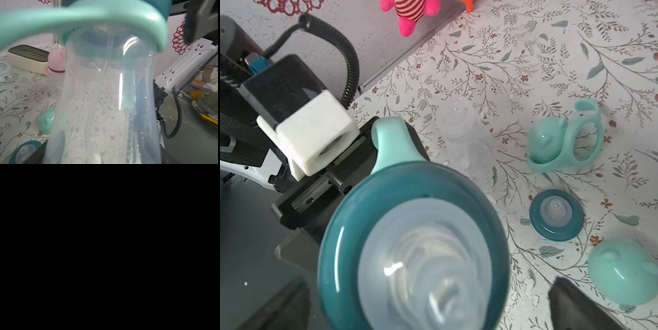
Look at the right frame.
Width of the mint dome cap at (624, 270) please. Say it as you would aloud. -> Seven centimetres.
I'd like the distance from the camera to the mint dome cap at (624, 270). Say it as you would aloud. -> Twenty-seven centimetres.
